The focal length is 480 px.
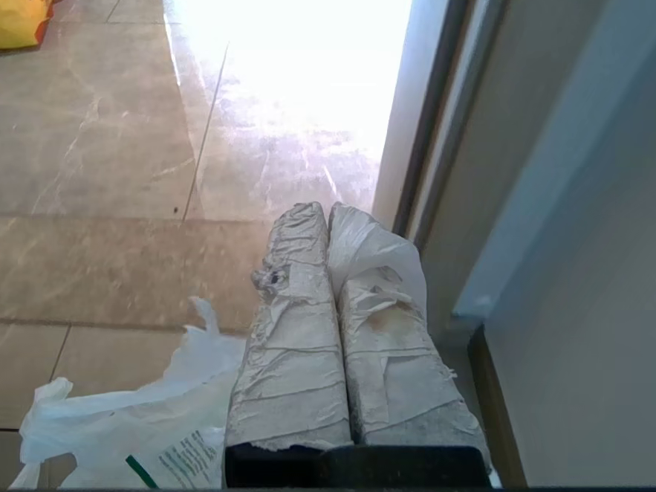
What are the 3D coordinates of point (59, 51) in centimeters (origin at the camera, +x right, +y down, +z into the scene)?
(-81.9, -59.3, 138.3)

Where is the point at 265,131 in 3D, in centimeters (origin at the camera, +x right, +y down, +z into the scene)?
(-15.9, -28.6, 119.2)

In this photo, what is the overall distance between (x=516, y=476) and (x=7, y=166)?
119.2 cm

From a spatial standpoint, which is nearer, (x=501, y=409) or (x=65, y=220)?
(x=501, y=409)

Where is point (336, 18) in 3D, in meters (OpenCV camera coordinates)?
(0.025, -0.748, 1.583)

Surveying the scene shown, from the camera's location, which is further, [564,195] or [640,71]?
[564,195]

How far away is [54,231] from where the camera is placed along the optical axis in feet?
3.120

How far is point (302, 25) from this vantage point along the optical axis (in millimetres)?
1545

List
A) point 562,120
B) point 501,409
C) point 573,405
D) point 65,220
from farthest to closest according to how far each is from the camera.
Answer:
point 65,220, point 501,409, point 573,405, point 562,120

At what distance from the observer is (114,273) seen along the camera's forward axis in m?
0.895

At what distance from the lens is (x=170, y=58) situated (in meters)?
1.387

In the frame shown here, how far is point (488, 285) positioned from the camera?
0.732m

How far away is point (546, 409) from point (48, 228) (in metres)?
0.948

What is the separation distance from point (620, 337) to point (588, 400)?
0.087m

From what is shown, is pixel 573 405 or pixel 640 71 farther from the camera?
pixel 573 405

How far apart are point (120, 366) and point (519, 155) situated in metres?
0.677

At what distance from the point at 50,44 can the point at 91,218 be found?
79.6 cm

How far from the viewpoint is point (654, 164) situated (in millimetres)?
439

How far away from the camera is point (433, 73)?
0.533 metres

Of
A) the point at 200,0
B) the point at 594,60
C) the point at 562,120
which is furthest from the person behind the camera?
the point at 200,0

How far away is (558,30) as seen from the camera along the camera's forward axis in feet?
1.384

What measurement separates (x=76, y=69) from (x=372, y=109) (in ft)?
2.837

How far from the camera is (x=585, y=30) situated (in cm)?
42.5
